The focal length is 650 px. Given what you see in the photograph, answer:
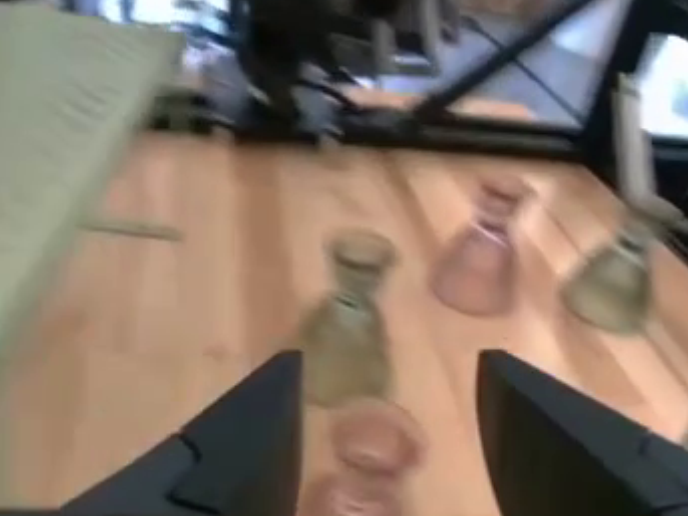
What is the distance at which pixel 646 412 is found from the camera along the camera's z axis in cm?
42.2

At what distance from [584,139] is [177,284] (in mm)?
512

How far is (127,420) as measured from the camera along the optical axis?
35.3 centimetres

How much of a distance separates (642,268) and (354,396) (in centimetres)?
25.3

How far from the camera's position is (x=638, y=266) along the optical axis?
1.602 ft

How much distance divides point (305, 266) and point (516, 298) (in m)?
0.17

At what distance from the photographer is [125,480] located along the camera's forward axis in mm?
63

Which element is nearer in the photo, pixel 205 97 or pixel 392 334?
pixel 392 334

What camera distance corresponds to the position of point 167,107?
26.32 inches

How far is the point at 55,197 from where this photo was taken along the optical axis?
0.798 ft

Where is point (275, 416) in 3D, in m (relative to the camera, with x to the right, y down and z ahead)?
(-0.008, 0.020, 0.080)

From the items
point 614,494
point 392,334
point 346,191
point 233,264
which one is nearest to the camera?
point 614,494

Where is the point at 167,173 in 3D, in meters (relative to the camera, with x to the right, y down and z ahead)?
(-0.161, -0.077, 0.590)

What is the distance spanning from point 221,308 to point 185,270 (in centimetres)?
5.0

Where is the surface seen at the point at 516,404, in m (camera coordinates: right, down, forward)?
(0.024, 0.020, 0.089)

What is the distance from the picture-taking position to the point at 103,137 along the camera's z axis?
0.941ft

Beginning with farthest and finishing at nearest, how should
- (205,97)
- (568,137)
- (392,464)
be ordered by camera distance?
(568,137) > (205,97) > (392,464)

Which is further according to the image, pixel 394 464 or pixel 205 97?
pixel 205 97

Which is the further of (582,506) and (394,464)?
(394,464)

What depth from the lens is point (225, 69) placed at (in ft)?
2.21

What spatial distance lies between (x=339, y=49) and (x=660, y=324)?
1.073 ft

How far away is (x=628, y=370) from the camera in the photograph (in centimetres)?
45.5

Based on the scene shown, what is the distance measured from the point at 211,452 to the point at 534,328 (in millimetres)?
440
